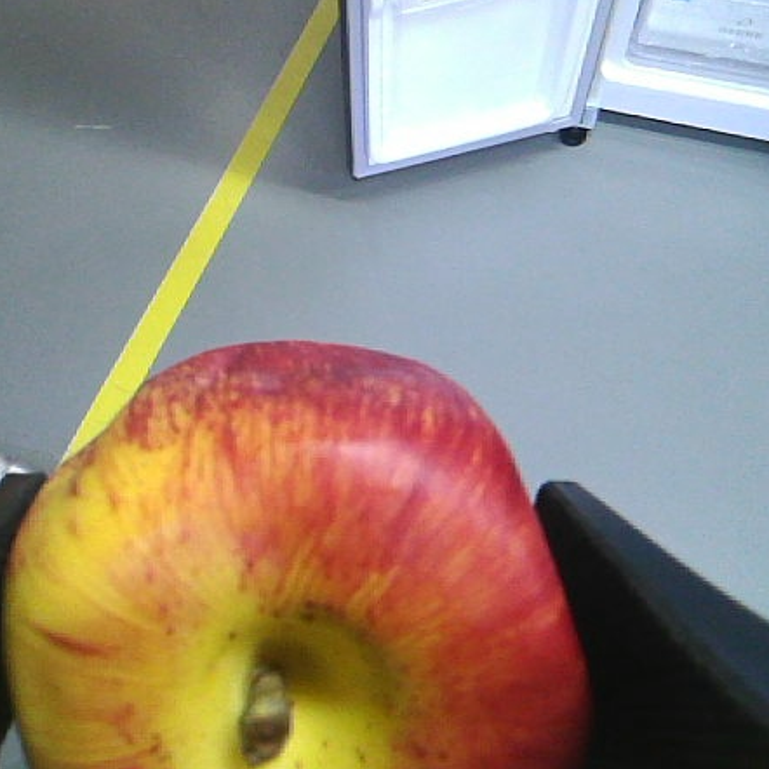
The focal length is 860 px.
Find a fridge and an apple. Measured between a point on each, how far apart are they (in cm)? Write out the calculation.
Fridge: pixel (482, 40), depth ~ 121.2 cm
Apple: pixel (289, 569), depth ~ 9.6 cm
Gap in the image plane ~ 50.2 cm
Depth gap = 121.2 - 9.6 = 111.6 cm
Straight-line distance = sqrt(gap in the image plane**2 + depth gap**2) = sqrt(50.2**2 + 111.6**2) = 122.4 cm
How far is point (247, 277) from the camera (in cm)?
138.0
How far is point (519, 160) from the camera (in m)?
1.452
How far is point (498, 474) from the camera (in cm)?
10.5
